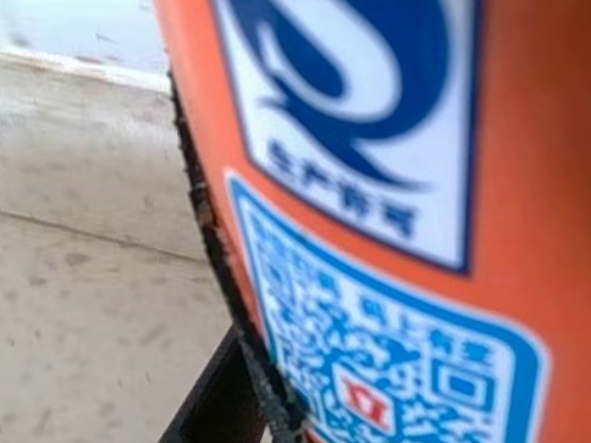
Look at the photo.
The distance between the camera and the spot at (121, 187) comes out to 20.4cm.
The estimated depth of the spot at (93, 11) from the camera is 19.4cm.
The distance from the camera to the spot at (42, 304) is 20.2cm.
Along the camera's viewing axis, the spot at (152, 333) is 19.0cm out.
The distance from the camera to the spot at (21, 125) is 20.6cm.
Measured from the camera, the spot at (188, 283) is 20.1cm away.
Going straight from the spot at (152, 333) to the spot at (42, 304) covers 3.0cm.
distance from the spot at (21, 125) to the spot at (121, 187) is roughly 2.8cm
